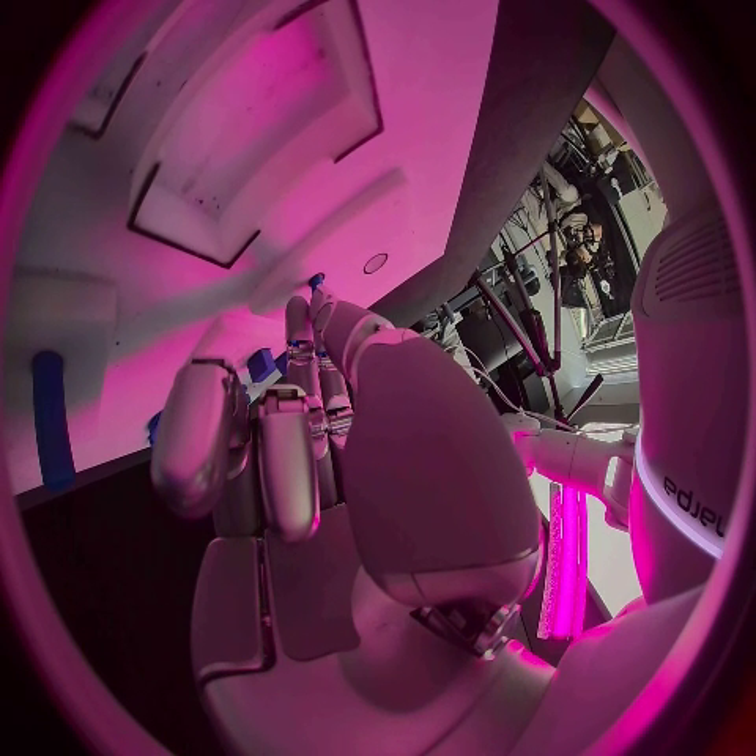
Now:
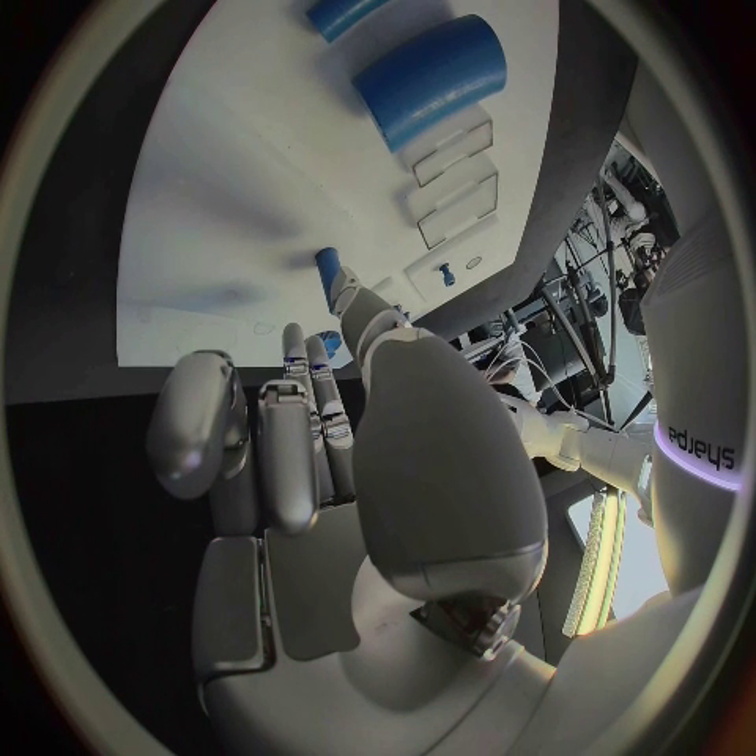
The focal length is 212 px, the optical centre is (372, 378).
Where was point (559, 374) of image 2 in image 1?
[499, 357]
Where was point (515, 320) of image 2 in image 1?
[450, 310]
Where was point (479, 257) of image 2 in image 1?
[384, 255]
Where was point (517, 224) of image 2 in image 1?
[446, 195]
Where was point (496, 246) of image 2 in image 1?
[413, 234]
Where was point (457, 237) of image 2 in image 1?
[325, 226]
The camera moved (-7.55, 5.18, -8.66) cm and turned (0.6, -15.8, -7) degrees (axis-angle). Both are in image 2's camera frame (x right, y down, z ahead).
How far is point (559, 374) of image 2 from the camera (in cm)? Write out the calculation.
Same point in image 1: (499, 357)
Lens distortion: too large to triangulate
Depth by eye ≈ 108.1 cm
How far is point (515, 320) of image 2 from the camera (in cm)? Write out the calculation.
Same point in image 1: (450, 310)
Lens distortion: too large to triangulate
Depth by eye ≈ 112.3 cm
